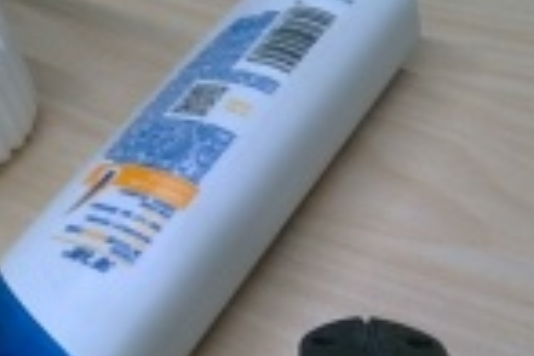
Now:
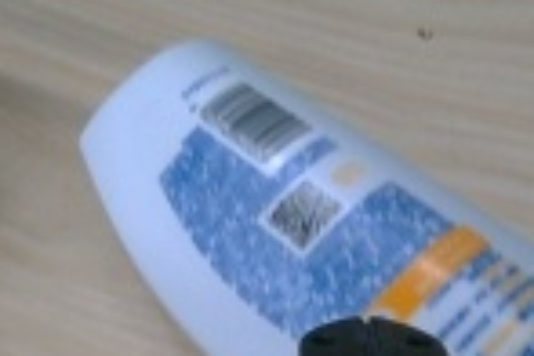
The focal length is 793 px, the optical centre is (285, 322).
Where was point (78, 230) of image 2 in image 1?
hidden
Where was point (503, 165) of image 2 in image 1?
[510, 69]
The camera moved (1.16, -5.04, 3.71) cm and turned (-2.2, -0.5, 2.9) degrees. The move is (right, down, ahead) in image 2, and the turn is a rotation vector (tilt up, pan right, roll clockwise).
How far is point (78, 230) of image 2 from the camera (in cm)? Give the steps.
Match in image 1: hidden, so can't triangulate
Estimated depth: about 22.1 cm
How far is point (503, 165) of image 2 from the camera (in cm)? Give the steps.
Match in image 1: (510, 69)
Lens distortion: small
With the camera's turn undone = (510, 69) rotated by (2.2, 0.5, -2.9) degrees = (506, 23)
Disparity in y = 23 - 165 = -142 px
Pixels from centre = 23 - 322 = -299 px
Depth = (focal length * move down - pixels from centre * move ahead) / disparity = (793 * (-5.04) - (-299) * 3.71) / (-142) = (-3996.72 - (-1109.29)) / (-142) = -2887.43 / (-142) = 20.3 cm
